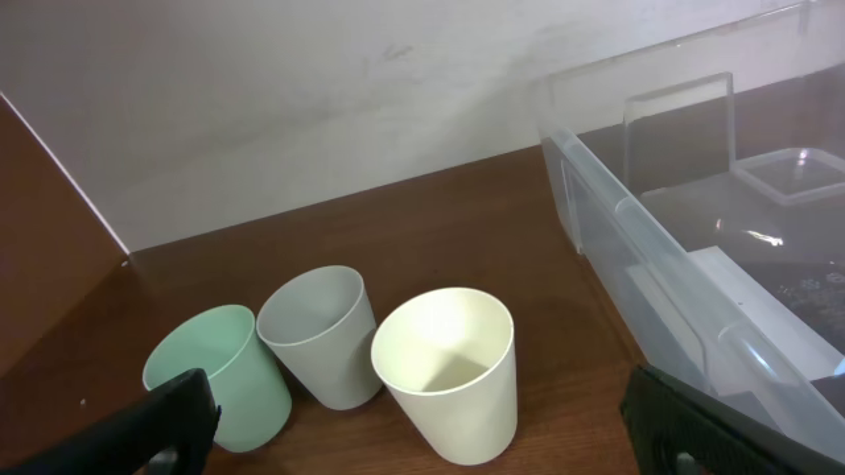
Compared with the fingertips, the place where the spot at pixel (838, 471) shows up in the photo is lower.
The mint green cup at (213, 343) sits 11 inches from the gripper's fingertips.
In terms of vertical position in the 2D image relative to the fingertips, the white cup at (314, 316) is further up.
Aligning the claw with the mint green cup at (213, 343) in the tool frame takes 6 inches left and 6 inches down.
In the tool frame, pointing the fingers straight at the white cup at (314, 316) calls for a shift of 3 inches left and 5 inches down.
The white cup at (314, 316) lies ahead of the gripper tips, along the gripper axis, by 8 inches.
